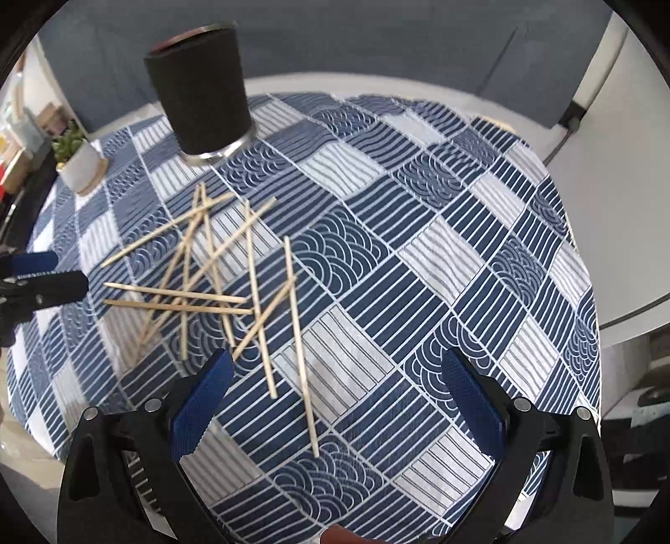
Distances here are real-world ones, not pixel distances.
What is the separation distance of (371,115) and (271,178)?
18.3 centimetres

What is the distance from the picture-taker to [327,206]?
0.255m

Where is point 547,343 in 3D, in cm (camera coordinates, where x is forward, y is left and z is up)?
(21.0, -24.1, -7.3)

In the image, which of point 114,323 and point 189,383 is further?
point 114,323

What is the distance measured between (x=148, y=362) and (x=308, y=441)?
164mm

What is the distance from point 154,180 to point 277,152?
17.4cm

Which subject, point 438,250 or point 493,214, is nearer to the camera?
point 438,250

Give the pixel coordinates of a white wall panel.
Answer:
(620, 168)

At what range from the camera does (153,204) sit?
0.252 meters

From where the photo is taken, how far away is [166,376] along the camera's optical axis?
0.185 metres

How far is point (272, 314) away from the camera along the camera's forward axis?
212mm

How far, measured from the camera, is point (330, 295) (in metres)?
0.221

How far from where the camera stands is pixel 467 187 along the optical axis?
27.7 cm

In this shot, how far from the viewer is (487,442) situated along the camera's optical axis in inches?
2.42

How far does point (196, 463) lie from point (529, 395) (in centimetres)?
32.6

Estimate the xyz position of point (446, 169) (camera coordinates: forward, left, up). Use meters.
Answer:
(0.285, -0.143, 0.140)

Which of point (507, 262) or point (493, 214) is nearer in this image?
point (507, 262)

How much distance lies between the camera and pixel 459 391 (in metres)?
0.091

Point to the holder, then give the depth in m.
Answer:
(201, 92), 0.189 m
